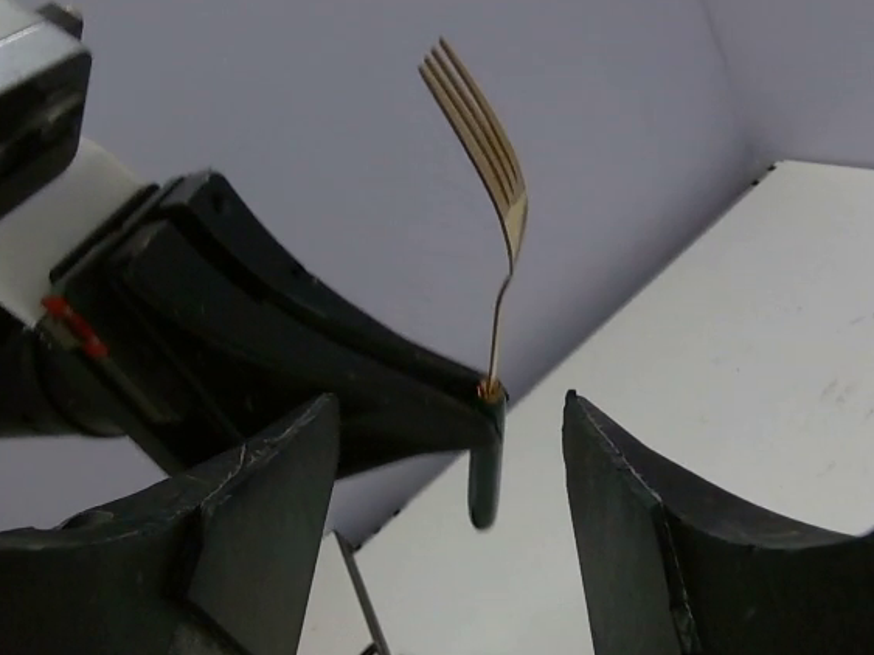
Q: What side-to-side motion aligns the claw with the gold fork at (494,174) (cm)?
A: Right 1.0 centimeters.
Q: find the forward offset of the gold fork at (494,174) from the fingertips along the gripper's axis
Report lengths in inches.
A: 1.4 inches.
